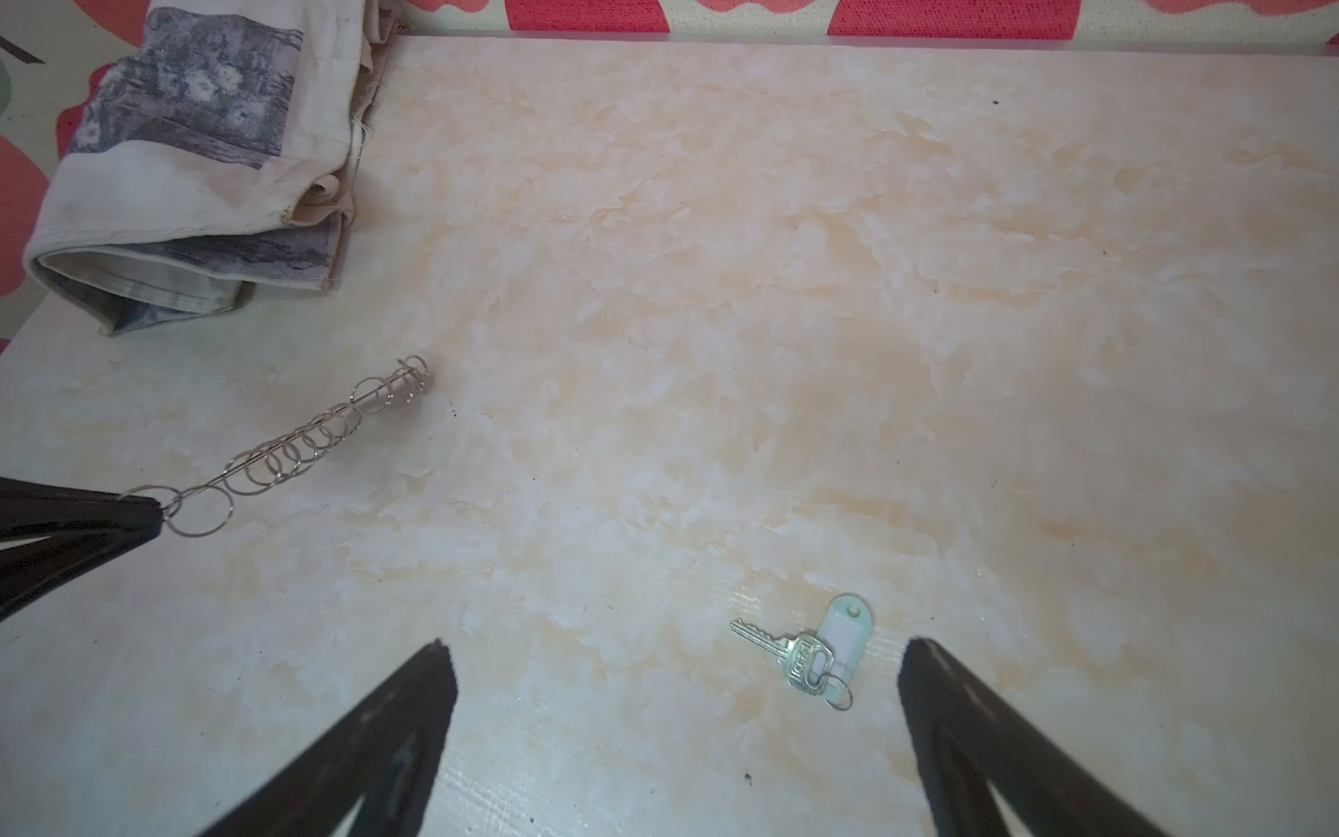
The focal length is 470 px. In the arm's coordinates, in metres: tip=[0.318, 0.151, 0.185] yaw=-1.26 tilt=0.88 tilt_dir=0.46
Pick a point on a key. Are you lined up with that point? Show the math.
Key: at (789, 653)
Going straight down, the gripper lands at: (733, 638)
Offset right in the picture ≈ 0.029 m
Offset up in the picture ≈ -0.006 m
Picture right, in the arm's axes = (cos(yaw), sin(yaw)) = (cos(-1.26), sin(-1.26)) = (0.306, -0.952)
Picture up, in the arm's axes = (-sin(yaw), cos(yaw)) = (0.952, 0.306)
Move = offset right × picture right + offset up × picture up = 0.029 × (0.306, -0.952) + (-0.006) × (0.952, 0.306) = (0.003, -0.029) m
New position = tip + move = (0.318, 0.151) + (0.003, -0.029) = (0.321, 0.122) m
Length of the move = √(0.003² + (-0.029)²) = 0.029 m
Lined up (within 0.02 m)? 0.029 ≥ 0.02, so no
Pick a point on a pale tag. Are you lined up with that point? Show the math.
Pale tag: at (845, 636)
Going straight down, the gripper lands at: (733, 638)
Offset right in the picture ≈ 0.057 m
Offset up in the picture ≈ 0.002 m
Picture right, in the arm's axes = (cos(yaw), sin(yaw)) = (cos(-1.26), sin(-1.26)) = (0.306, -0.952)
Picture up, in the arm's axes = (-sin(yaw), cos(yaw)) = (0.952, 0.306)
Move = offset right × picture right + offset up × picture up = 0.057 × (0.306, -0.952) + 0.002 × (0.952, 0.306) = (0.019, -0.054) m
New position = tip + move = (0.318, 0.151) + (0.019, -0.054) = (0.337, 0.097) m
Length of the move = √(0.019² + (-0.054)²) = 0.057 m
Lined up (within 0.02 m)? 0.057 ≥ 0.02, so no
